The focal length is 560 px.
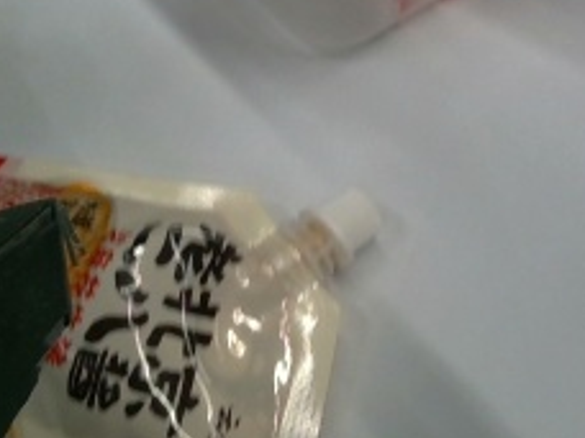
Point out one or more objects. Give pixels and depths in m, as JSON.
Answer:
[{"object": "white cap", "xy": [339, 224], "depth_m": 0.165}, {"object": "pouch", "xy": [178, 313], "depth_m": 0.161}]

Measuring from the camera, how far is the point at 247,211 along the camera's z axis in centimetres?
18.0

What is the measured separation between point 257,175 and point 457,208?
0.228 feet

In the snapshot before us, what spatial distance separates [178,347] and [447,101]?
12.8 cm

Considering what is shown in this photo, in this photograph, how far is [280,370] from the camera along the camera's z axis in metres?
0.152

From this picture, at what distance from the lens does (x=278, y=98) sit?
0.216 metres

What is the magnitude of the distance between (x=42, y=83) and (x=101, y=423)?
157 mm

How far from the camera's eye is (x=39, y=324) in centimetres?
7.8

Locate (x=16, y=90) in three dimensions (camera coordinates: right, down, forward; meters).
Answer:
(-0.122, -0.057, 0.240)

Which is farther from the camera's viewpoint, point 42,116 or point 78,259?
point 42,116

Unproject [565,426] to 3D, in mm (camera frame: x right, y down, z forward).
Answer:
(70, 53, 146)

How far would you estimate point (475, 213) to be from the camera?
0.180 meters

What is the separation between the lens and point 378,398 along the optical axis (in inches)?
6.15

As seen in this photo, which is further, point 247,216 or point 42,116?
point 42,116

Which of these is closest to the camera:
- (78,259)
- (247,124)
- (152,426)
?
(152,426)

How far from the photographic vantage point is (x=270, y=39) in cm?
23.4

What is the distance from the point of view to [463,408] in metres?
0.152

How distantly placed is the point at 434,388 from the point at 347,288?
1.48 inches
